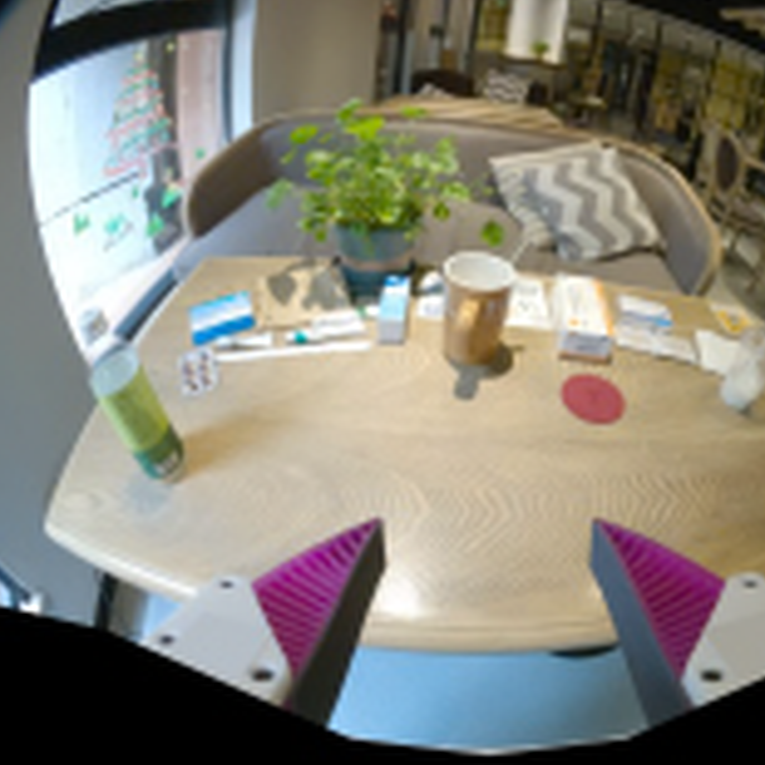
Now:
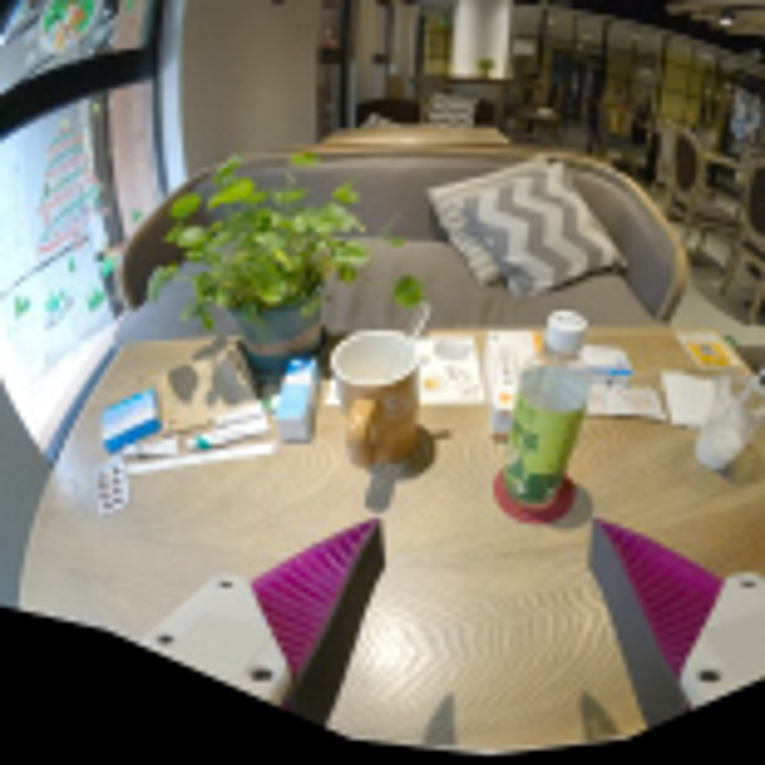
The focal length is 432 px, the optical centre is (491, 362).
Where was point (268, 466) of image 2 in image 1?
[364, 360]
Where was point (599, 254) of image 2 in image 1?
[643, 234]
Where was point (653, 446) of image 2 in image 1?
[687, 382]
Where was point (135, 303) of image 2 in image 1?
[197, 233]
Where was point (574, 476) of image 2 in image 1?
[625, 392]
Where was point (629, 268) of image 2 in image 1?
[668, 251]
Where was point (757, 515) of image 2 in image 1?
out of view
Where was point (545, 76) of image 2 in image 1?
[597, 65]
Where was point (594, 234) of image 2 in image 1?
[640, 216]
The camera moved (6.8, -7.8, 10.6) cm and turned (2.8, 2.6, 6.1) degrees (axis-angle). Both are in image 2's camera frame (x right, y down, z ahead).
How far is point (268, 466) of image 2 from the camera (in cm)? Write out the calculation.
In image 1: (364, 360)
Lens distortion: too large to triangulate
Depth by eye ~ 44.7 cm
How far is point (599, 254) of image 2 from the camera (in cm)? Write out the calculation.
In image 1: (643, 234)
Lens distortion: too large to triangulate
Depth by eye ~ 132.7 cm
